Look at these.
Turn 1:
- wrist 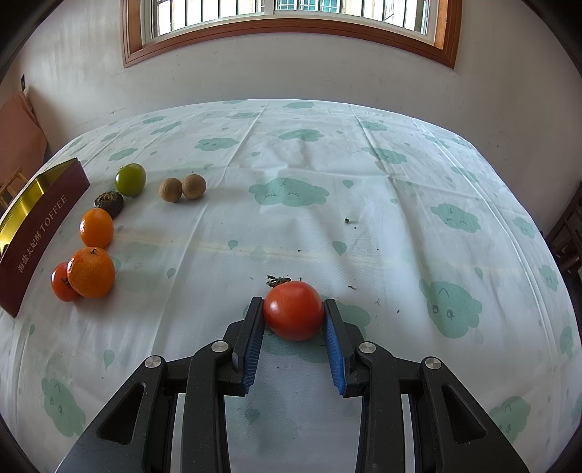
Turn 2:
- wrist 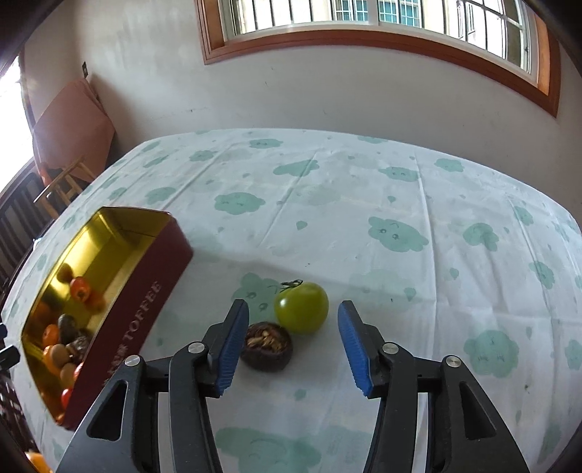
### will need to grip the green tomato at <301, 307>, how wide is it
0.036 meters

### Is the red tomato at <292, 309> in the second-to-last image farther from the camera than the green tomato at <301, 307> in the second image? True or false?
false

